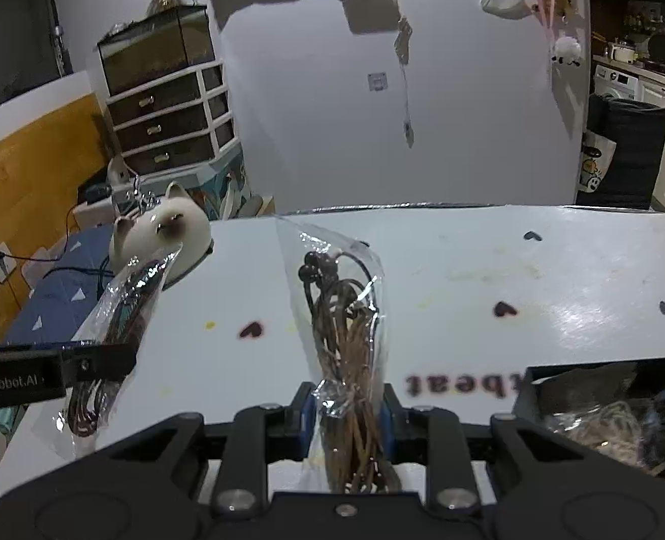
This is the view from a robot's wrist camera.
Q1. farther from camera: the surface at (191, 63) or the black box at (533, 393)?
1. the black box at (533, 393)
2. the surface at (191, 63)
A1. 2. the surface at (191, 63)

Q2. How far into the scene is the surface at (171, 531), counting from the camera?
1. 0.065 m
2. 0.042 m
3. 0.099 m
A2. 2. 0.042 m

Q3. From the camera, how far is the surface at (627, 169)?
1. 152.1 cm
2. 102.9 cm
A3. 2. 102.9 cm

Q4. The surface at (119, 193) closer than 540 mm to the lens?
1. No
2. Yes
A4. 1. No

